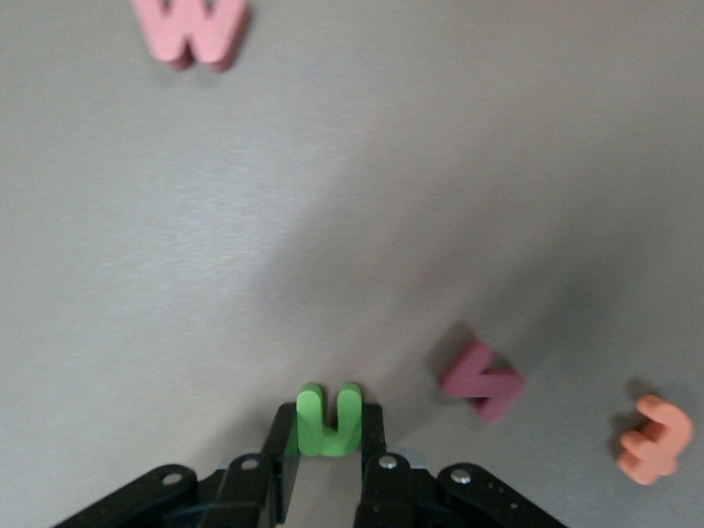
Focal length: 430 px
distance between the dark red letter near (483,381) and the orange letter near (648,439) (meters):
0.07
